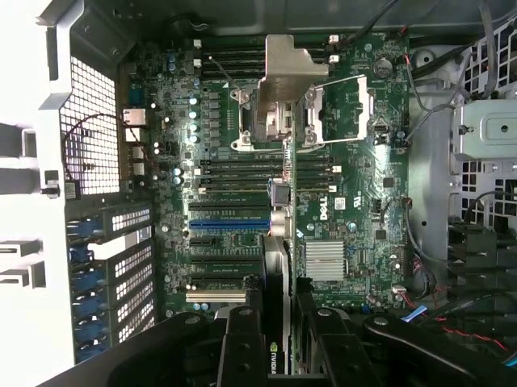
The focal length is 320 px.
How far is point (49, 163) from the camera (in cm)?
21.2
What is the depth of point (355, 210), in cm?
35.2
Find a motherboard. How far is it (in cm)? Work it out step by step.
Location: (308, 172)
Opposite edges: (151, 177), (407, 171)
Apparent size = sqrt((407 - 151)^2 + (177 - 171)^2) = 256 px
True size: about 27.9 cm
Distance from the camera = focal length * true size / apparent size = 320 * 27.9 / 256 = 34.9 cm
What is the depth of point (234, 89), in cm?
35.0
